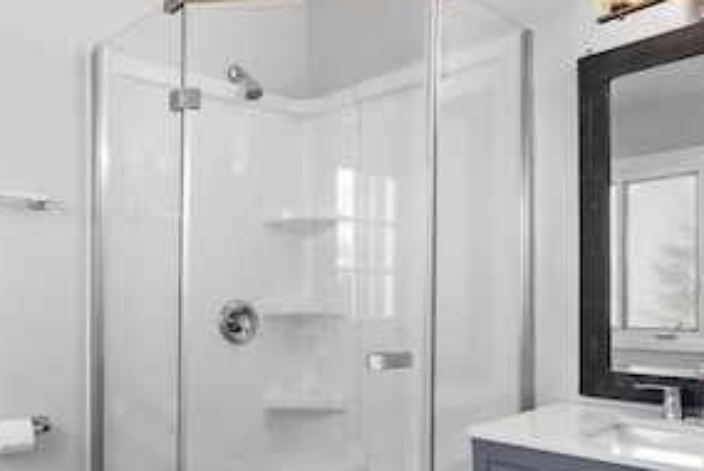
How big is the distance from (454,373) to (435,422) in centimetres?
15

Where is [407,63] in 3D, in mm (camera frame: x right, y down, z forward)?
(135, -463, 1888)

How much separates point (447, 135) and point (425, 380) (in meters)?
0.69

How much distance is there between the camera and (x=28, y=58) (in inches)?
75.7

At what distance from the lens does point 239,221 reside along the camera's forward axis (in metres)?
1.94

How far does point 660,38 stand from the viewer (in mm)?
1827

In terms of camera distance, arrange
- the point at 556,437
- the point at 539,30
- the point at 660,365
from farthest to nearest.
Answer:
the point at 539,30 > the point at 660,365 > the point at 556,437

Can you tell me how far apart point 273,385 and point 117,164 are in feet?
2.82

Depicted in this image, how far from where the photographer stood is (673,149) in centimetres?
179

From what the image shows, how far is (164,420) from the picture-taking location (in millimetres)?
1821

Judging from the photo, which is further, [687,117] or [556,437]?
[687,117]

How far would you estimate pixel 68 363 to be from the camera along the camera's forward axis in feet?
6.30

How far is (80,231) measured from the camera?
1994 mm

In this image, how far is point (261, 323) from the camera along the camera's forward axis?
1969 mm

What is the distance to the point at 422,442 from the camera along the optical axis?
5.77ft

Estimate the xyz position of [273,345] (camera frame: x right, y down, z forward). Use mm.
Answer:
(-257, 356, 1989)

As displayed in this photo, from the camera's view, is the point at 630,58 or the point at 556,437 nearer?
the point at 556,437

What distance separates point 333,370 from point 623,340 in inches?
31.7

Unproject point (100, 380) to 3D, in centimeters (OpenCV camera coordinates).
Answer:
(-82, 47, 195)

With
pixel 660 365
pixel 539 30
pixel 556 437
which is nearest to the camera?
pixel 556 437

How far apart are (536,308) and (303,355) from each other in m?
0.71

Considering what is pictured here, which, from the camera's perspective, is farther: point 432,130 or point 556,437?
point 432,130

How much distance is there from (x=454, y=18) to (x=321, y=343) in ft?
3.29
